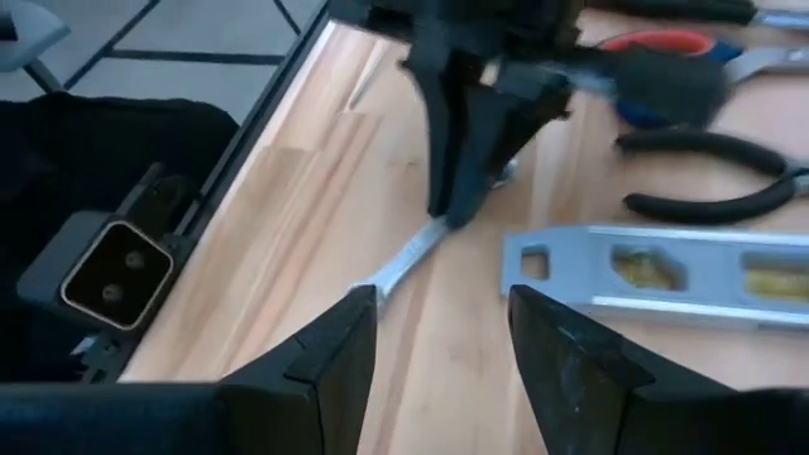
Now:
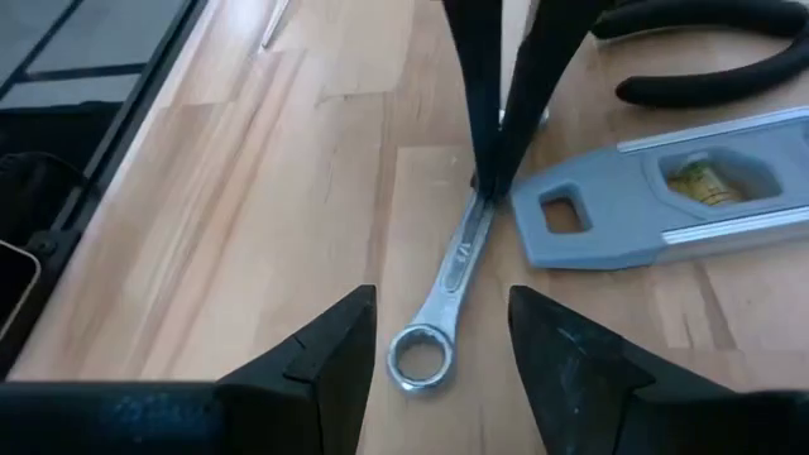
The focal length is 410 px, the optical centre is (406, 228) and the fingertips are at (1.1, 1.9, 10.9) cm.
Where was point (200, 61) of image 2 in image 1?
[297, 109]
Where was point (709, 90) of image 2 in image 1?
[694, 214]
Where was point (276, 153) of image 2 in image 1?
[350, 202]
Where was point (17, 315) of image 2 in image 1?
[153, 301]
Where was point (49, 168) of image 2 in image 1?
[184, 190]
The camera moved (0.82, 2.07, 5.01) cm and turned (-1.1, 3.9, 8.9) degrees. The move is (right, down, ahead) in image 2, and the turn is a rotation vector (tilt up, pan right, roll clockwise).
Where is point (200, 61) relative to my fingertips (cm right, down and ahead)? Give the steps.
In image 1: (297, 109)
Lens distortion: small
Without the rotation = (297, 109) rotated by (1.1, -3.9, -8.9) degrees = (248, 119)
Parallax in y = 119 - 61 = 58 px
Pixels from centre = 119 - 228 = -109 px
Depth = (focal length * move down - pixels from centre * move ahead) / parallax = (410 * 2.07 - (-109) * 5.01) / 58 = (848.7 - (-546.09)) / 58 = 1394.79 / 58 = 24.0 cm
Right of the camera ≈ -12.2 cm
Down from the camera ≈ -10.0 cm
From the fingertips = (right, down, depth) - fingertips = (-12.2, -10.0, 24.0) - (1.1, 1.9, 10.9) = (-13.3, -11.9, 13.1) cm
Between the fingers? no
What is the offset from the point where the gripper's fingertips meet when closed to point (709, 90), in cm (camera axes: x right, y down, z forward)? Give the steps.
In image 1: (694, 214)
Lens distortion: small
Without the rotation = (694, 214) rotated by (1.1, -3.9, -8.9) degrees = (649, 166)
Parallax in y = 166 - 90 = 76 px
Pixels from centre = 166 - 228 = -62 px
Depth = (focal length * move down - pixels from centre * move ahead) / parallax = (410 * 2.07 - (-62) * 5.01) / 76 = (848.7 - (-310.62)) / 76 = 1159.32 / 76 = 15.3 cm
Right of the camera ≈ 11.5 cm
Down from the camera ≈ -5.2 cm
From the fingertips = (right, down, depth) - fingertips = (11.5, -5.2, 15.3) - (1.1, 1.9, 10.9) = (10.4, -7.1, 4.4) cm
Between the fingers? no
